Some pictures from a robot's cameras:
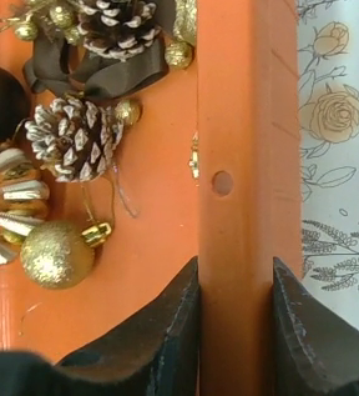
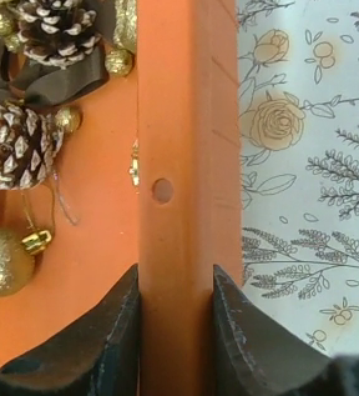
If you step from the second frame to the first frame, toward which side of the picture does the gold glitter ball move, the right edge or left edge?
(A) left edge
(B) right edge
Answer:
B
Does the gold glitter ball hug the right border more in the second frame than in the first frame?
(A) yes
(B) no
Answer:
B
